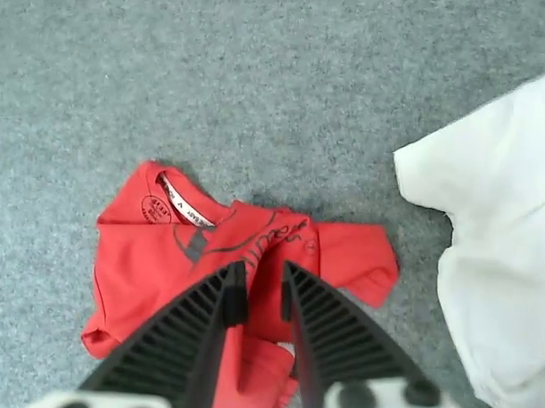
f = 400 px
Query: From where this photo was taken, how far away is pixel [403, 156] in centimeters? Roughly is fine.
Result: 30
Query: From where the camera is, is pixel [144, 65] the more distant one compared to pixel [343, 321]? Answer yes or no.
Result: Yes.
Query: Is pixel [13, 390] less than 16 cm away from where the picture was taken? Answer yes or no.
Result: No.
